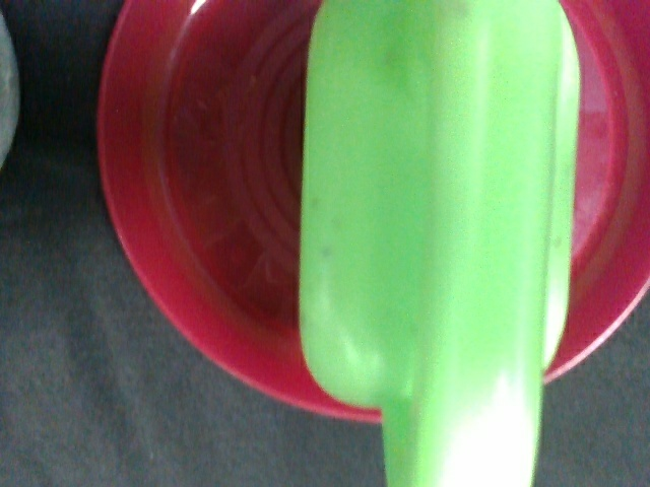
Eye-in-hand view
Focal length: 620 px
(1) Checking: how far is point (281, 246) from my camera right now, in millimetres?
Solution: It's roughly 210 mm from the lens.
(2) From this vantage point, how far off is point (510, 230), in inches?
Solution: 3.6 in, roughly.
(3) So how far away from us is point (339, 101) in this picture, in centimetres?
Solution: Maybe 12.6 cm.
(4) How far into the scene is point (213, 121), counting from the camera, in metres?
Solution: I'd estimate 0.210 m.
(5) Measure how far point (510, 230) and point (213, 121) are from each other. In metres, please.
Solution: roughly 0.141 m
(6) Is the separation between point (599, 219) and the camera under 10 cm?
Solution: nope
